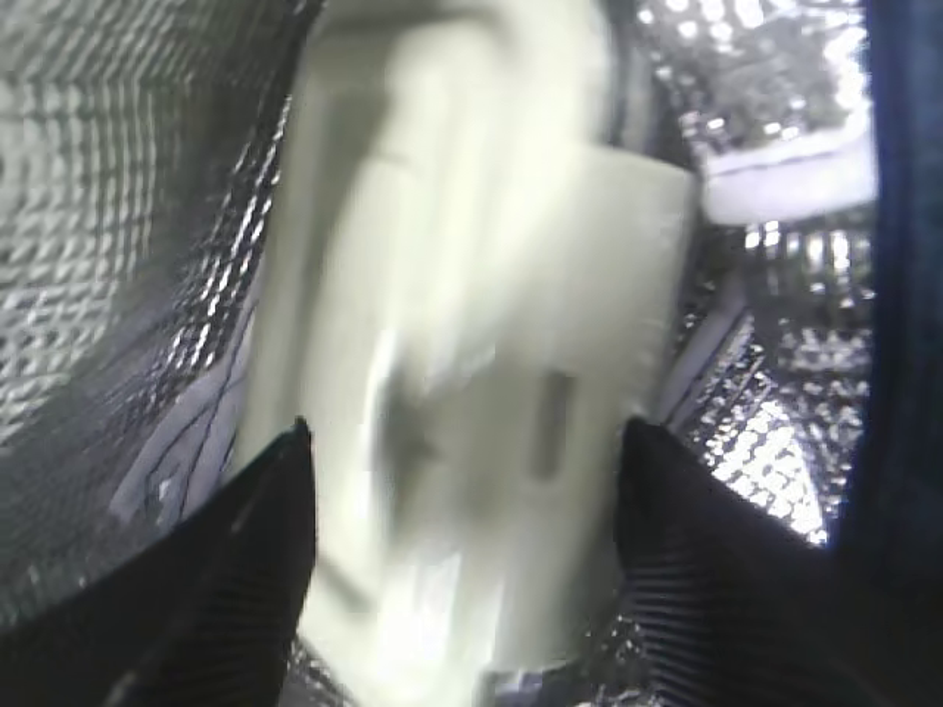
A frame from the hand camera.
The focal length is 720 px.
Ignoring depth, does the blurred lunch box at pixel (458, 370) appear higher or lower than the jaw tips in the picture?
higher
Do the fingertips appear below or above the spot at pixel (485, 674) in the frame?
above
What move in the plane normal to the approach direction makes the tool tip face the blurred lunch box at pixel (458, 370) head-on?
1 millimeter left, then 19 millimeters up
